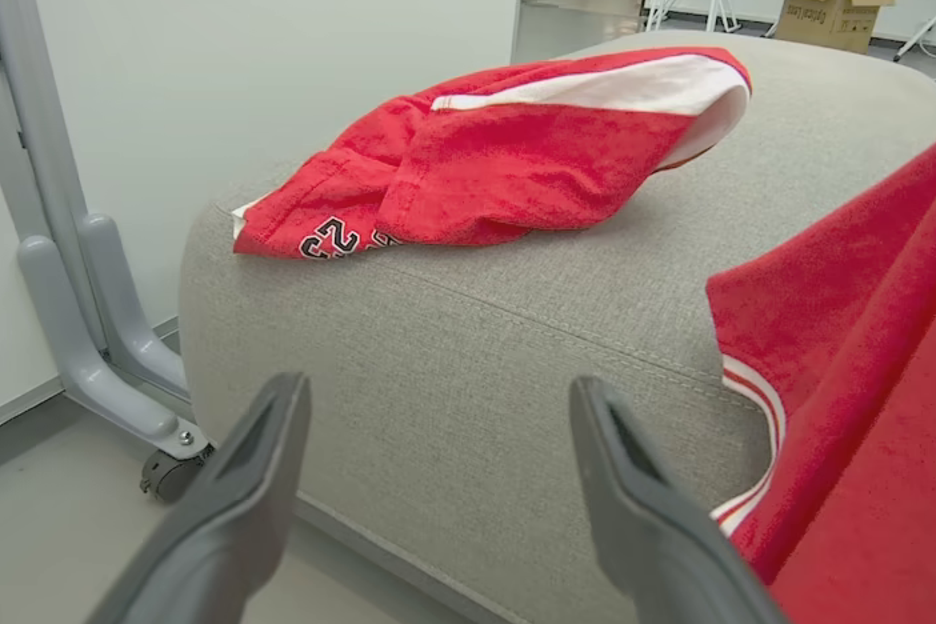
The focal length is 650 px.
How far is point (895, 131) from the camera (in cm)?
62.0
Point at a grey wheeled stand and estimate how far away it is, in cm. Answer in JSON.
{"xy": [99, 302], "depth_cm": 70.5}
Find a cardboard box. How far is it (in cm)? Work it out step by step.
Position in the image: (832, 8)
Endpoints: (782, 2), (877, 15)
Size in the image = √((877 − 782)² + (15 − 2)²) = 96 px
Real size ≈ 36.2 cm
Depth = focal length × real size ÷ size in the image = 650 × 36.2 ÷ 96 = 245.1 cm
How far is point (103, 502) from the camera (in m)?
0.661
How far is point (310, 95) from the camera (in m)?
0.881
